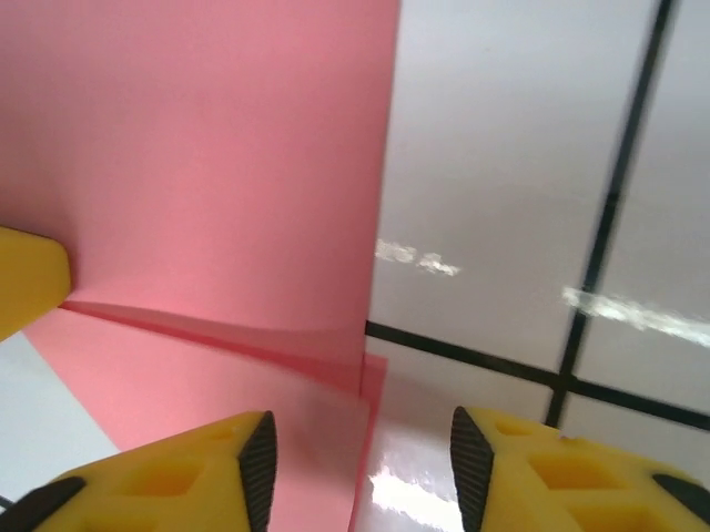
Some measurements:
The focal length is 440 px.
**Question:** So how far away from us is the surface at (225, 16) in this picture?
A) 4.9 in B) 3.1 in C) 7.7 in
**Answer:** A) 4.9 in

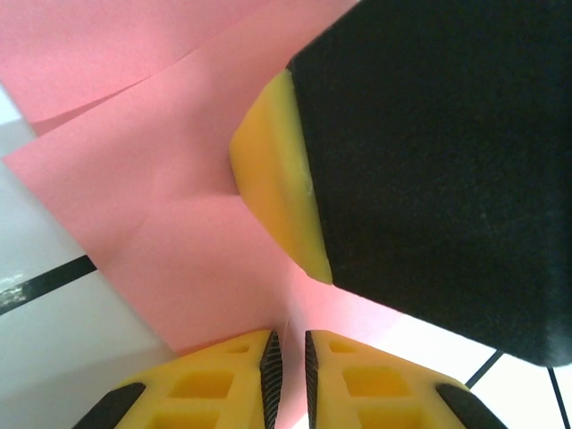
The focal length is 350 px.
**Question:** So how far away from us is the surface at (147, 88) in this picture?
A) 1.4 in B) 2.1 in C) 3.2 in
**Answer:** C) 3.2 in

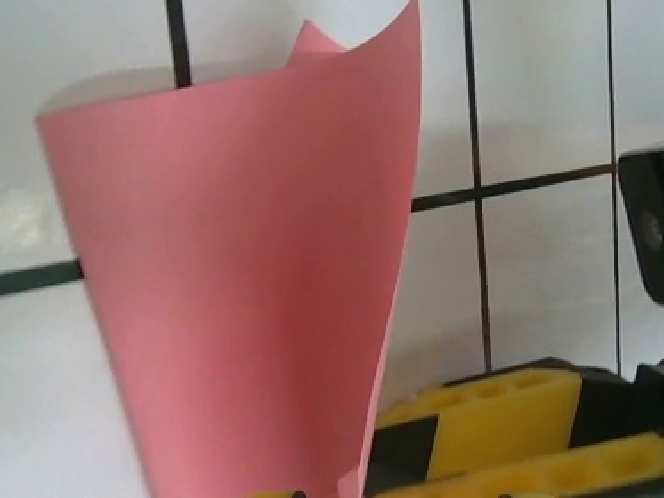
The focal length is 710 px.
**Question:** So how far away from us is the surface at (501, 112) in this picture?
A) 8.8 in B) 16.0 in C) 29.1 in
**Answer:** A) 8.8 in

